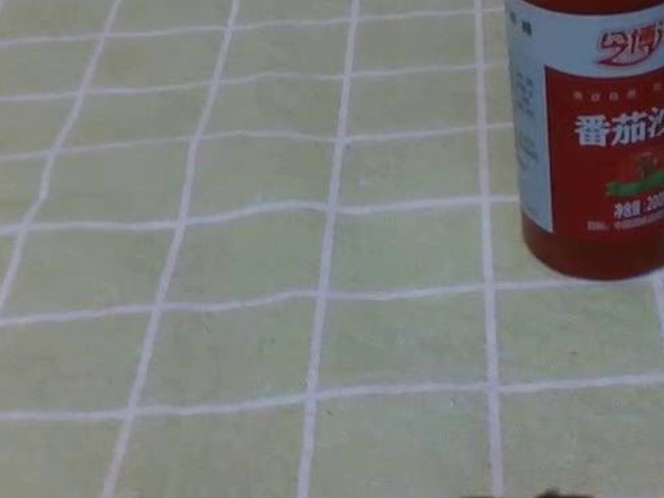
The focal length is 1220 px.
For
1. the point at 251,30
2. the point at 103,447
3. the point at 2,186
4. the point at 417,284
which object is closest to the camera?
the point at 103,447

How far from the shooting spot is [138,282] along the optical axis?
14.72 inches

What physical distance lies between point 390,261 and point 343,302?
0.85 inches

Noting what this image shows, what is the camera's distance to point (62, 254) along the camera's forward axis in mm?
390

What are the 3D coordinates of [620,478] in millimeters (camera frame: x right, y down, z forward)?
(70, 56, 289)

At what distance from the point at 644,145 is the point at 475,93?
117mm

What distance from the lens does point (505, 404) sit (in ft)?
1.03

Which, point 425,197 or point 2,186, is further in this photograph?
point 2,186

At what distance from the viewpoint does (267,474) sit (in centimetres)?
30.9

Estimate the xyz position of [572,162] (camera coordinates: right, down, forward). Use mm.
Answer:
(64, -23, 323)

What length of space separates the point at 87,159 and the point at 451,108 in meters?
0.12

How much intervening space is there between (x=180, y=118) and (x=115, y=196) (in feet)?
0.15

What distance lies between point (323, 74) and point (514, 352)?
16.1cm

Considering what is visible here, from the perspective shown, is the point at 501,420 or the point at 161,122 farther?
the point at 161,122

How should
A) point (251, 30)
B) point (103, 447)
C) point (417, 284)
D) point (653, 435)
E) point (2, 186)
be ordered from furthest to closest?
point (251, 30) → point (2, 186) → point (417, 284) → point (103, 447) → point (653, 435)

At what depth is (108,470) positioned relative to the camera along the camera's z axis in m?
0.32

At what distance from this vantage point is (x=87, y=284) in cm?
37.6

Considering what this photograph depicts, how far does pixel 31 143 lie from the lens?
0.44m

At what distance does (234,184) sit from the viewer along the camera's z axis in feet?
1.33

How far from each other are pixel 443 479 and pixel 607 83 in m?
0.11

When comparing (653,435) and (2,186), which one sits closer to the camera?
(653,435)

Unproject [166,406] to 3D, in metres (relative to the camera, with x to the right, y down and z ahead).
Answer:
(-0.043, 0.042, 0.333)

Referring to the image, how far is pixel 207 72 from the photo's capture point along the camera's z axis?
46.1cm
